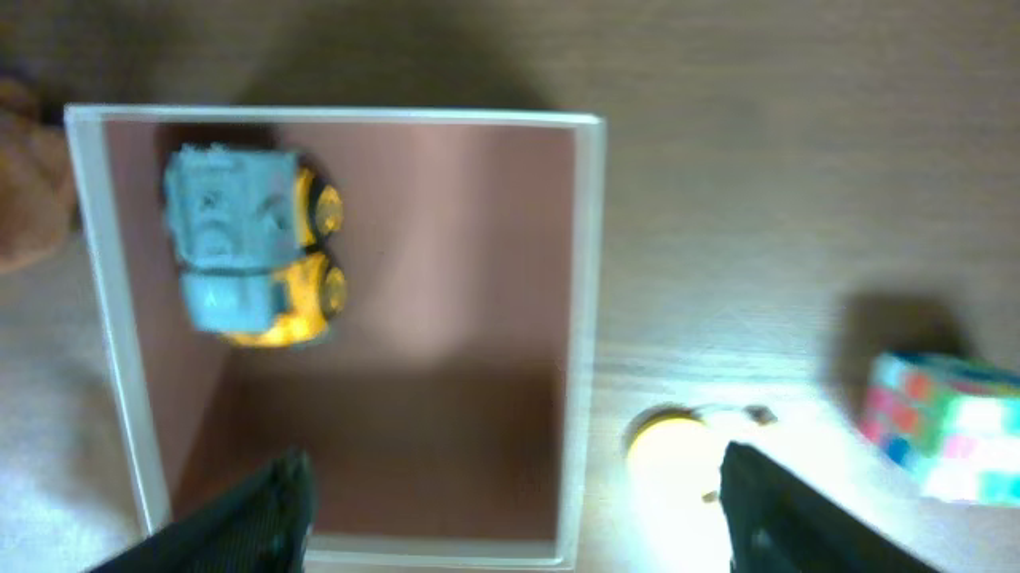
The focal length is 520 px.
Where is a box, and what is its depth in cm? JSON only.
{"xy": [941, 420], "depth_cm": 25.2}
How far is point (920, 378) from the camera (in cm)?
26.8
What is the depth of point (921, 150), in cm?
26.9
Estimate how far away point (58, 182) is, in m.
0.26
